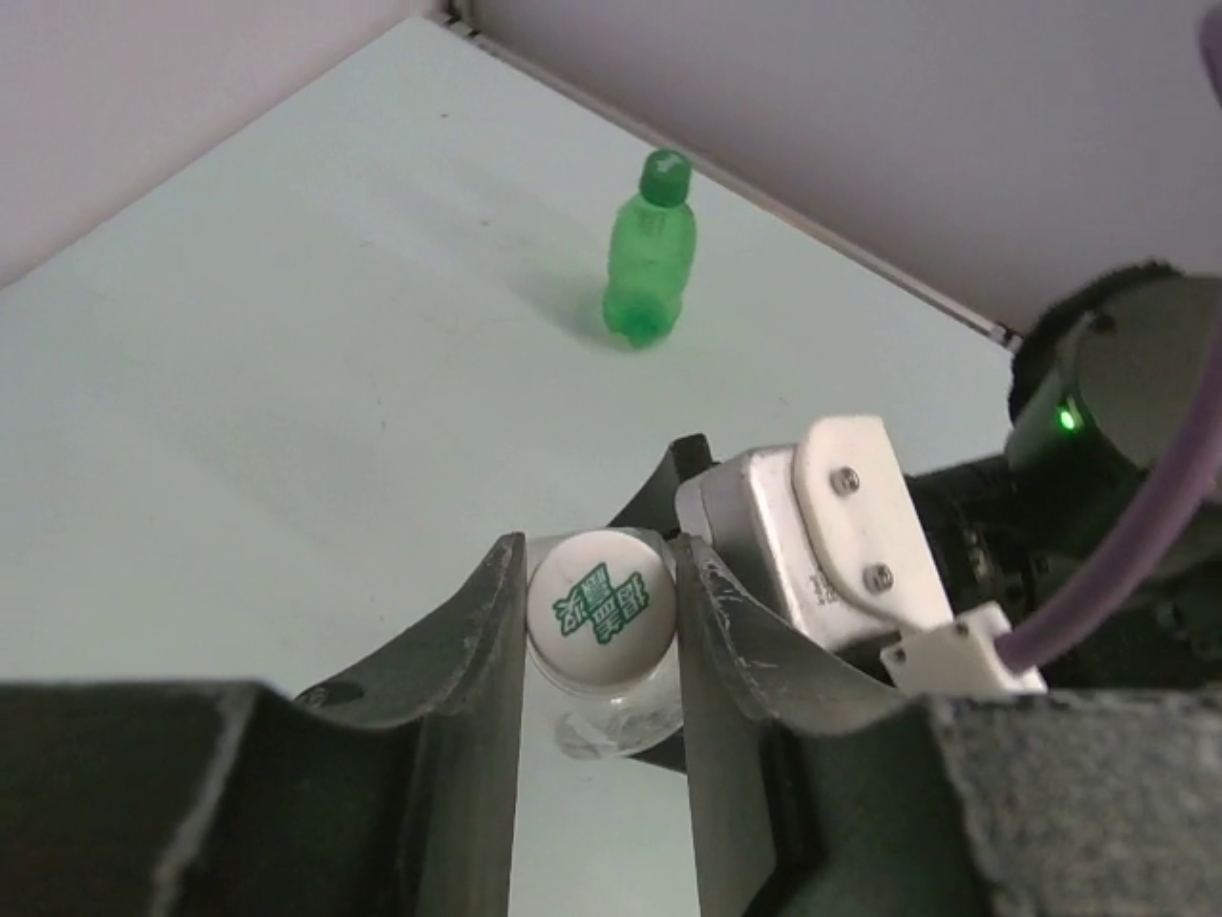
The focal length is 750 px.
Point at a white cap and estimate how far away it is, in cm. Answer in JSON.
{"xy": [596, 614], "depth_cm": 14.0}
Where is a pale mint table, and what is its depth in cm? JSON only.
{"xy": [287, 344], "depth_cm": 56.2}
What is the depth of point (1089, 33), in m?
0.49
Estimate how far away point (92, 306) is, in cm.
56.3
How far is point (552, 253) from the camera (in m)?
0.62
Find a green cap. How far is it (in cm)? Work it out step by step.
Position in the image: (661, 176)
Opposite edges: (658, 207), (672, 151)
Size in pixels = sqrt((672 - 658)**2 + (207 - 151)**2) = 58 px
Actual size ~ 3.3 cm
Distance from the camera = focal length * actual size / size in pixels = 750 * 3.3 / 58 = 42.7 cm
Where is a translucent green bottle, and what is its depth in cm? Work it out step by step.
Position in the image: (652, 255)
Opposite edges: (609, 242), (694, 256)
Size in pixels = sqrt((694 - 609)**2 + (256 - 242)**2) = 86 px
Actual size ~ 6.0 cm
Distance from the camera = focal length * actual size / size in pixels = 750 * 6.0 / 86 = 52.3 cm
